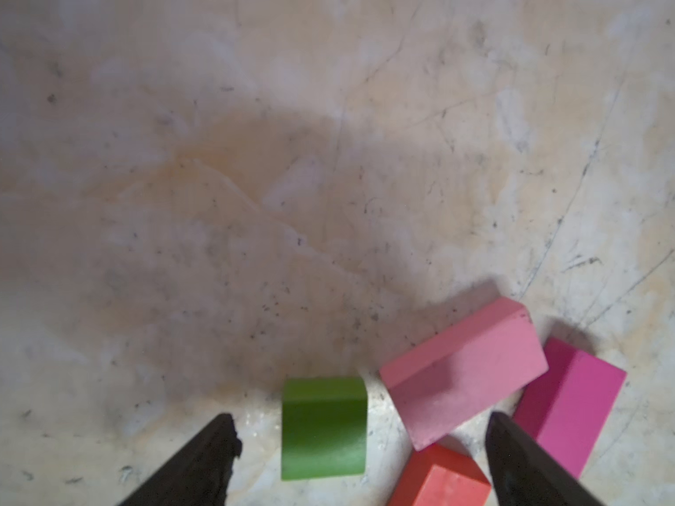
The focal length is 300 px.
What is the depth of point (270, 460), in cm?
11.8
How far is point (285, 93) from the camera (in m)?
0.103
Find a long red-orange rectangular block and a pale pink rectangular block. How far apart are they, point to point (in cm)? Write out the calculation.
Long red-orange rectangular block: at (443, 488), depth ≈ 11.4 cm
Pale pink rectangular block: at (482, 360), depth ≈ 11.0 cm
Gap in the image plane ≈ 5.0 cm
Depth gap = 11.4 − 11.0 = 0.4 cm
Total distance = √(gap in the image plane² + depth gap²) = √(5.0² + 0.4²) = 5.0 cm
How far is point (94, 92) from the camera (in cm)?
9.4
